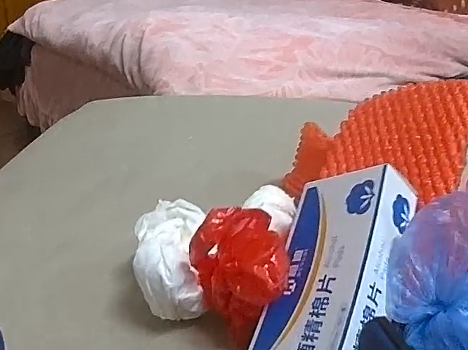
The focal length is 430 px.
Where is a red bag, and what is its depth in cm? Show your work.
Location: (237, 264)
Edge pixels: (190, 265), (287, 273)
Span in the image = √((287 − 190)² + (273 − 265)²) = 97 px
Actual span ≈ 4.5 cm
Distance from the camera = focal length × actual span ÷ span in the image = 430 × 4.5 ÷ 97 = 19.9 cm
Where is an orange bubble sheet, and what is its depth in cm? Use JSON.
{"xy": [398, 137], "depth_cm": 23.4}
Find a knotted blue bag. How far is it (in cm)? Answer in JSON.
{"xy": [455, 306], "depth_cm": 14.3}
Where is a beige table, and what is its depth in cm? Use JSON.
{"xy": [75, 179], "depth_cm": 40.6}
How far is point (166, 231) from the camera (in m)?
0.228
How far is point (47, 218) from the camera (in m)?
0.351
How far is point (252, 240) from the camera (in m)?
0.193
